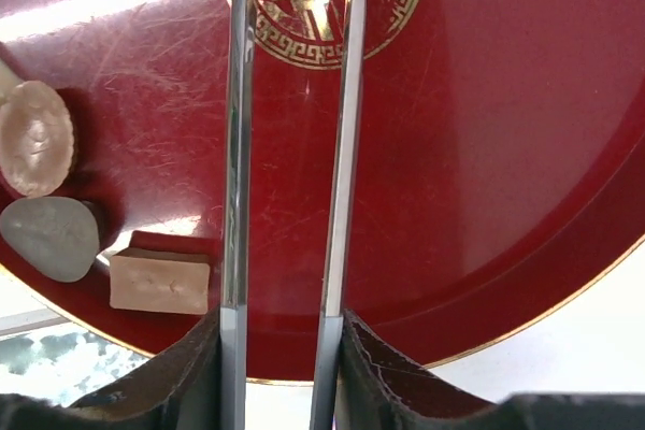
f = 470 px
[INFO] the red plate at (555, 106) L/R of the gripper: right
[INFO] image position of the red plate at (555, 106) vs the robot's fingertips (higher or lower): higher
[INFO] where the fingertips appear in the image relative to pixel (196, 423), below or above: above
